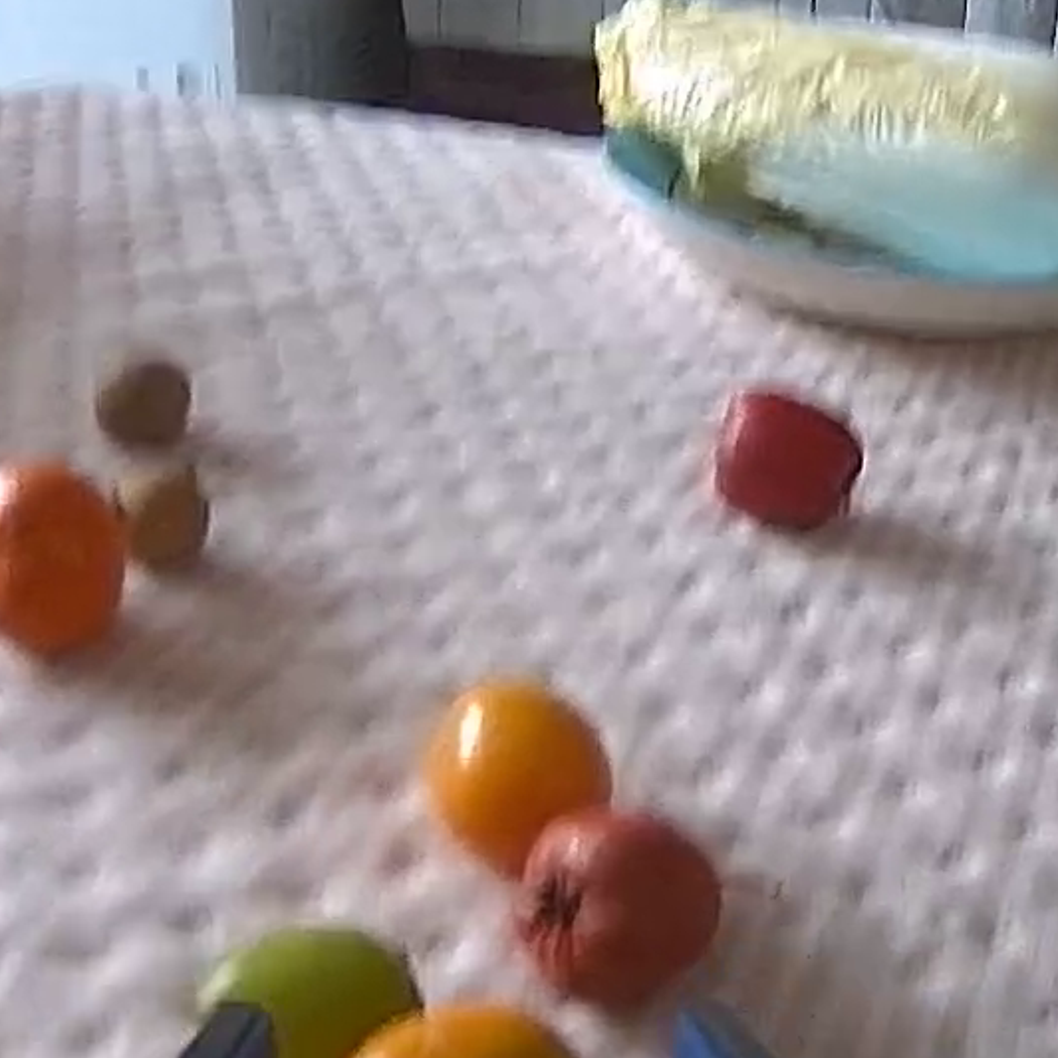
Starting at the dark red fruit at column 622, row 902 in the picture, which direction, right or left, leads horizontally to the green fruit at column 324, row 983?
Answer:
Left.
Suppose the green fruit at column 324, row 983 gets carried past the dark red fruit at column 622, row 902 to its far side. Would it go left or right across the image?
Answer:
Right.
